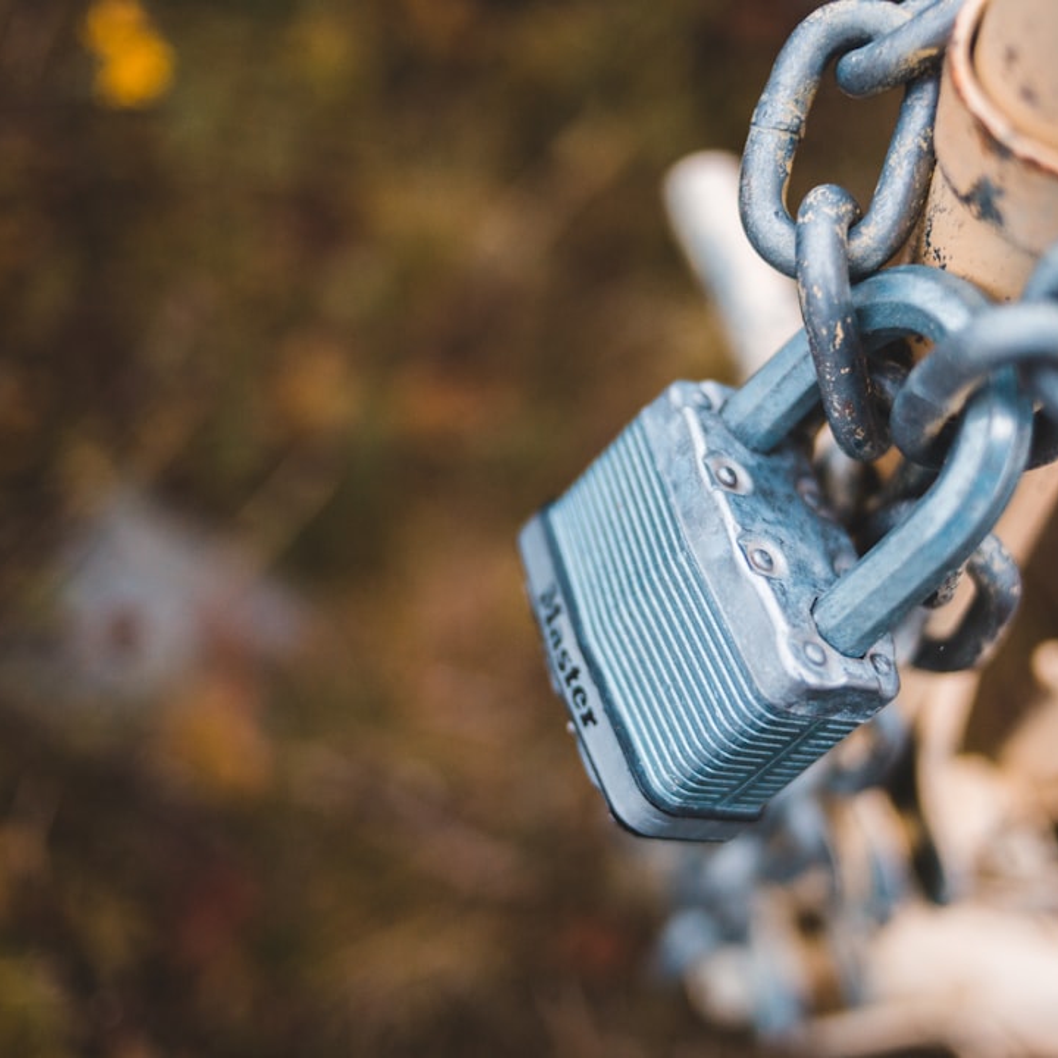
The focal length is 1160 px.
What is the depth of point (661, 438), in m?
0.170
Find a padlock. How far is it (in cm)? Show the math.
Position in the image: (747, 581)
Opposite edges: (589, 772), (976, 291)
Apparent size = √((976 - 589)² + (772 - 291)²) = 617 px
Real size ≈ 8.6 cm
Distance from the camera = focal length × real size / apparent size = 1160 × 8.6 / 617 = 16.2 cm
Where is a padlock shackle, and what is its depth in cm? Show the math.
Position in the image: (936, 520)
Opposite edges: (838, 647), (1027, 400)
Apparent size = √((1027 - 838)² + (647 - 400)²) = 311 px
Real size ≈ 3.7 cm
Distance from the camera = focal length × real size / apparent size = 1160 × 3.7 / 311 = 13.8 cm
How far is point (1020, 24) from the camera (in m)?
0.123
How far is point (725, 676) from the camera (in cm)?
15.3
